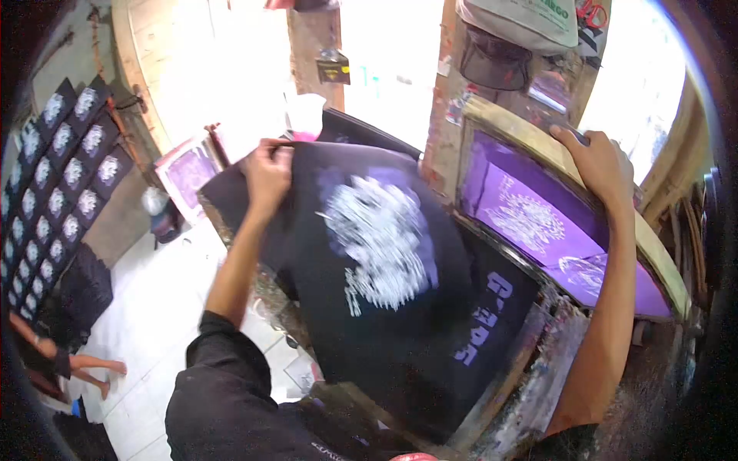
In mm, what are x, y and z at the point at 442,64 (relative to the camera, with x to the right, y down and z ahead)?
(233, -469, 523)

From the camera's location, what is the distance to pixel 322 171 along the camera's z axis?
1.424 ft

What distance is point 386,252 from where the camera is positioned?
436mm

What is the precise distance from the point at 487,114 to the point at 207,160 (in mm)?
1659

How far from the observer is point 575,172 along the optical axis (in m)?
0.193

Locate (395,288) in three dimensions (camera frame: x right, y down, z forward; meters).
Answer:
(0.067, 0.115, 0.444)

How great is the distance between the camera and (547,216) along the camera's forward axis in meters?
0.299

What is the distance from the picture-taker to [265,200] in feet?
1.205

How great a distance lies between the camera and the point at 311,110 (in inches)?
31.65

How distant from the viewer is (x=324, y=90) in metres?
0.901

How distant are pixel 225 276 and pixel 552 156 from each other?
51.1cm

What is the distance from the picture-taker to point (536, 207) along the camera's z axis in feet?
1.019

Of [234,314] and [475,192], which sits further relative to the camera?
[475,192]

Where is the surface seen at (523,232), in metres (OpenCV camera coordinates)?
(0.359, 0.009, 0.432)

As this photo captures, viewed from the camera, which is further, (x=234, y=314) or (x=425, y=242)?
(x=425, y=242)

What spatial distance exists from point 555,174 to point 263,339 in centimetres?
121.7

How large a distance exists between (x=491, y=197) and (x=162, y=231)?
1915 mm

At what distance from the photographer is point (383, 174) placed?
475 millimetres

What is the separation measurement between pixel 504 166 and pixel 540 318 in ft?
1.624

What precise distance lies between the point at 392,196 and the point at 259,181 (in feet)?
0.818
